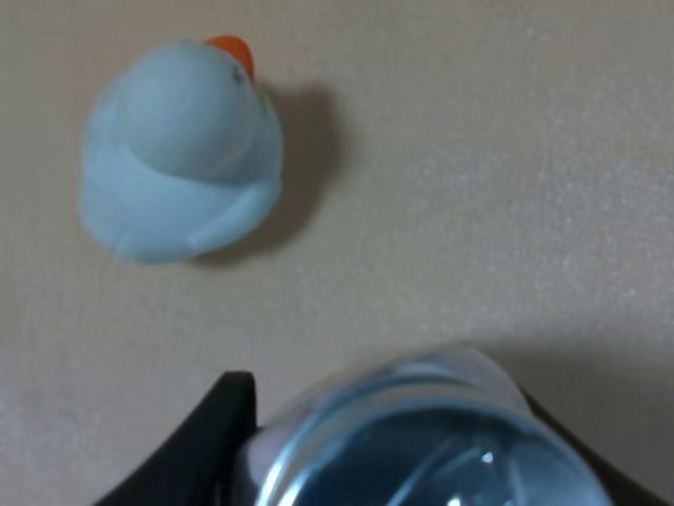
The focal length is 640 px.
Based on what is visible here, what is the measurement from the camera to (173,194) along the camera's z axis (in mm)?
152

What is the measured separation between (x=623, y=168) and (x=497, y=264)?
4.3 centimetres

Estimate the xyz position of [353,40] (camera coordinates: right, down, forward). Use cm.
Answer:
(0.4, -5.8, 17.6)

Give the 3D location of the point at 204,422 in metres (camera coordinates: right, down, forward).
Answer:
(-0.020, 0.025, 0.095)

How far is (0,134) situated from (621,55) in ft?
0.557

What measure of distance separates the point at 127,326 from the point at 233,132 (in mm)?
65

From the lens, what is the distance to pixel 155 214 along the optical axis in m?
0.153

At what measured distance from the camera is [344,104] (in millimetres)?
176

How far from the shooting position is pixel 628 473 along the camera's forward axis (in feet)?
0.578

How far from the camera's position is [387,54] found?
0.176m

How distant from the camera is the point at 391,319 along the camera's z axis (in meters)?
0.176

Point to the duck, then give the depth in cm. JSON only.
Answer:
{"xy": [181, 153], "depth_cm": 14.0}

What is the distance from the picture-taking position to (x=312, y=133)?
0.578ft

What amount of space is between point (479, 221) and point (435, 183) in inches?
0.63

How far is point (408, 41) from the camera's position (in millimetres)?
176
